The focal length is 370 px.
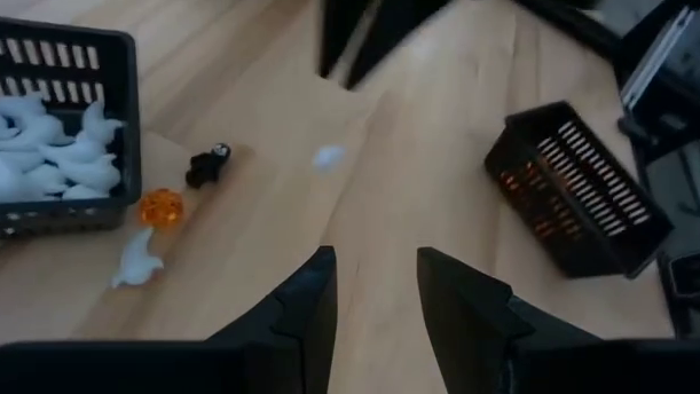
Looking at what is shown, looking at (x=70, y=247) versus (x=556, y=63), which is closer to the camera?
(x=70, y=247)

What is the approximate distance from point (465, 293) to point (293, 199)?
19.7 cm

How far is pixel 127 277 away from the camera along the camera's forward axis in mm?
192

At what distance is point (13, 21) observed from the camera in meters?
0.188

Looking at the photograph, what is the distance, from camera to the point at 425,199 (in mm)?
308

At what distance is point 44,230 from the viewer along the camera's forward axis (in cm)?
18.4

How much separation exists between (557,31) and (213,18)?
1.832 feet

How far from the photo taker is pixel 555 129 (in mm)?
377

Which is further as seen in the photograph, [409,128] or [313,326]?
[409,128]

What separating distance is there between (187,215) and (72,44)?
0.367ft

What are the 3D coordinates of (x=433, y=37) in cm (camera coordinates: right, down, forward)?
(10.1, -19.3, 44.8)

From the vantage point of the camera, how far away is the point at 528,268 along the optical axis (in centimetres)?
31.3

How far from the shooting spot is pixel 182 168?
24.1 centimetres

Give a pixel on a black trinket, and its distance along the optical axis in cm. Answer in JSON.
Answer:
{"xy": [207, 165], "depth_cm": 23.9}

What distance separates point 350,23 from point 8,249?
207 millimetres

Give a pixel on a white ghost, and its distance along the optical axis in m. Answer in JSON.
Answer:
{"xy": [135, 261], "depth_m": 0.198}

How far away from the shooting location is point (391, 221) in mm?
283

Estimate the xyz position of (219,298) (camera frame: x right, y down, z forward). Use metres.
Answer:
(-0.074, 0.058, 0.210)

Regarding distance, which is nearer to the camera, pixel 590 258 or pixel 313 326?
pixel 313 326
